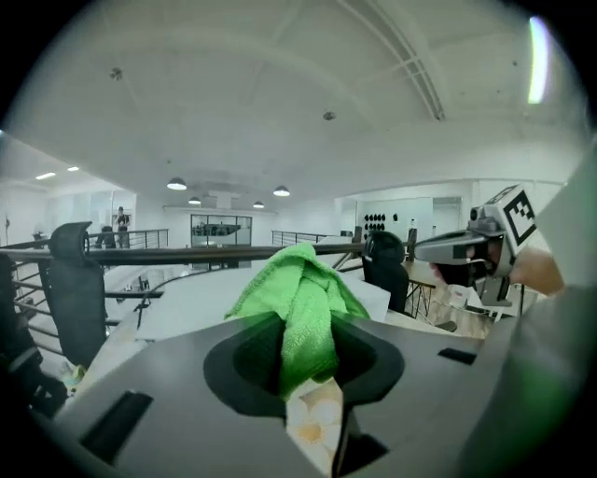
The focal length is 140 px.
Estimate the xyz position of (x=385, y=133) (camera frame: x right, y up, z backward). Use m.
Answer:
(1.995, 2.489, -2.511)

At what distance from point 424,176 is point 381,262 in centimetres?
273.2

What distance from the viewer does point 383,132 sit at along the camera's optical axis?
2.54m

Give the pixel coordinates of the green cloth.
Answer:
[296, 295]

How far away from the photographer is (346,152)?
11.291 ft

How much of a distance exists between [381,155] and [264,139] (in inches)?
118.00

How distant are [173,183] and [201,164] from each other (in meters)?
1.77

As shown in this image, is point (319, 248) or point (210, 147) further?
point (210, 147)

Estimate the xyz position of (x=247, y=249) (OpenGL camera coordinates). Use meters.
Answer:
(-0.283, -0.054, -0.736)

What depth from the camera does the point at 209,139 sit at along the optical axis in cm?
297.3

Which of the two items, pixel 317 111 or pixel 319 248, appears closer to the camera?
pixel 319 248

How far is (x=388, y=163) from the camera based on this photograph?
262.2 centimetres

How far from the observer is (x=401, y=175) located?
244.5 centimetres

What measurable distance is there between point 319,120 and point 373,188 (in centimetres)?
201.9

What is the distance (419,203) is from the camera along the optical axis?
11.768 ft

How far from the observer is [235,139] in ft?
10.45

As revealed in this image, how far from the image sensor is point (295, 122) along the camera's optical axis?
272.9 cm

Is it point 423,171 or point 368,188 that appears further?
point 368,188
